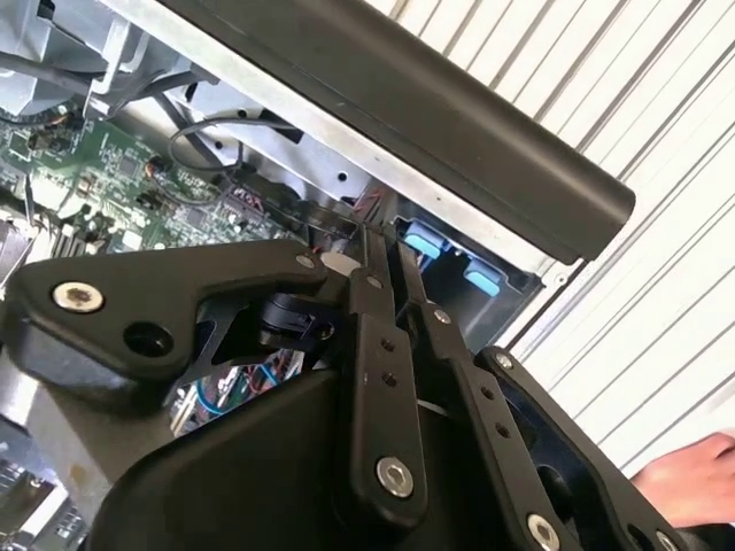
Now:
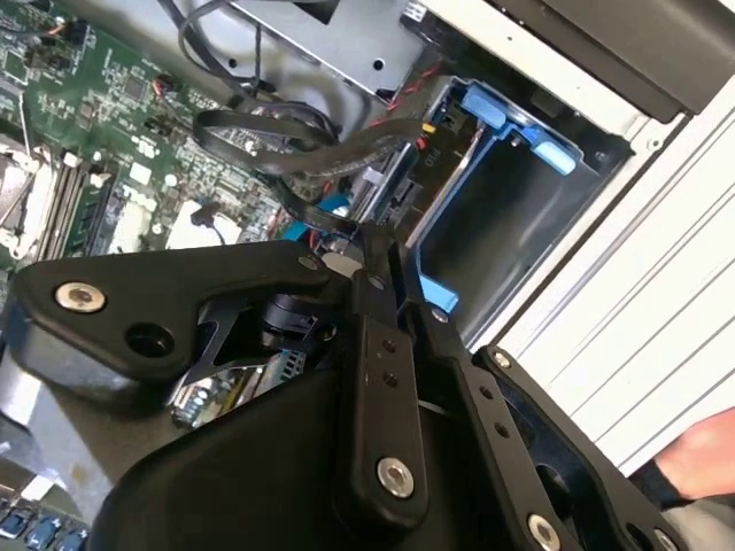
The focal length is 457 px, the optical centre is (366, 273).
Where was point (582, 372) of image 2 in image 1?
hidden
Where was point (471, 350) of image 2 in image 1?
hidden
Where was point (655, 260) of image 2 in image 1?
[602, 323]
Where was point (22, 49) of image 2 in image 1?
[26, 132]
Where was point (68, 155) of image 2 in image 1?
[65, 226]
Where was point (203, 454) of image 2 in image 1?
on the gripper
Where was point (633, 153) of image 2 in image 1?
[544, 286]
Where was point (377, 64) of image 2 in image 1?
[341, 176]
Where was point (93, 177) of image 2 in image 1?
[88, 246]
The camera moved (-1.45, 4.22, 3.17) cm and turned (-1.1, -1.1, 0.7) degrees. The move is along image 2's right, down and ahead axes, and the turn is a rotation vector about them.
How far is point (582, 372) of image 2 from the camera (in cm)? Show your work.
Same point in image 1: hidden, so can't triangulate
Depth ≈ 38.4 cm
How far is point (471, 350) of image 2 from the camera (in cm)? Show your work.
Same point in image 1: hidden, so can't triangulate
Depth ≈ 20.0 cm
